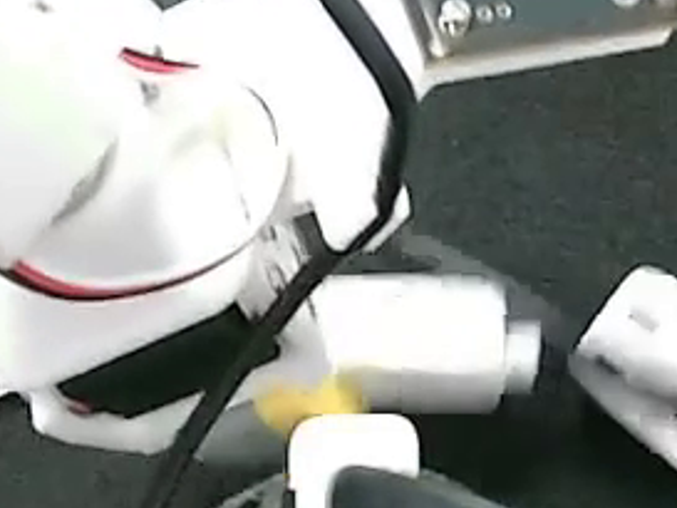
Let me know how far beyond the spot at pixel <58, 179> the spot at pixel <636, 477> sits along the viewing direction.
a: 144 mm b: 66 mm c: 212 mm d: 98 mm
Answer: d: 98 mm
Let me know how far beyond the spot at pixel <350, 78> the spot at pixel <522, 144> sits along the viewing direction.
a: 52 mm b: 88 mm c: 252 mm d: 149 mm
Answer: d: 149 mm
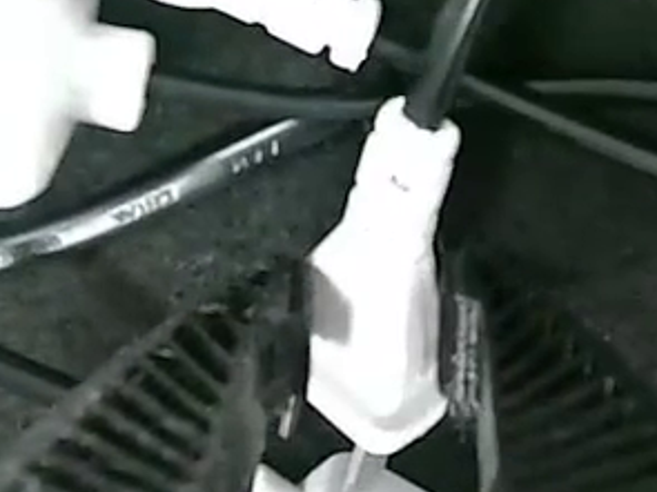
Let me know how far beyond the spot at pixel <535, 386> the spot at pixel <366, 470> sits along the viewing direction.
a: 13 mm b: 63 mm c: 6 mm d: 29 mm
Answer: d: 29 mm
